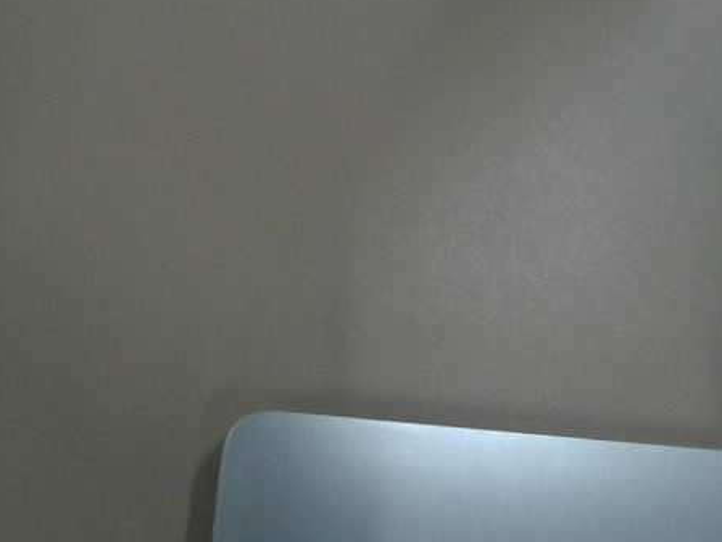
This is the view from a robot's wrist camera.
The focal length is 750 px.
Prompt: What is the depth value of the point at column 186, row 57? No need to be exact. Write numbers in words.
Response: twenty-four centimetres

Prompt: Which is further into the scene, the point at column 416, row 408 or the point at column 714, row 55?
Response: the point at column 714, row 55

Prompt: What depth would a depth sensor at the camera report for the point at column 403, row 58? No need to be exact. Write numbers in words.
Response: twenty-five centimetres

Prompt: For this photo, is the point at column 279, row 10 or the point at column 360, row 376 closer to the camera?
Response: the point at column 360, row 376

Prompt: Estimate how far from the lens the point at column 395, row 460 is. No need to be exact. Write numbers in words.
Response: twenty centimetres

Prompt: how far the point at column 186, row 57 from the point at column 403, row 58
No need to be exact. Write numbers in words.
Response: seven centimetres

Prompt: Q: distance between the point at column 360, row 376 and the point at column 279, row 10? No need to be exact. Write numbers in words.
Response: twelve centimetres

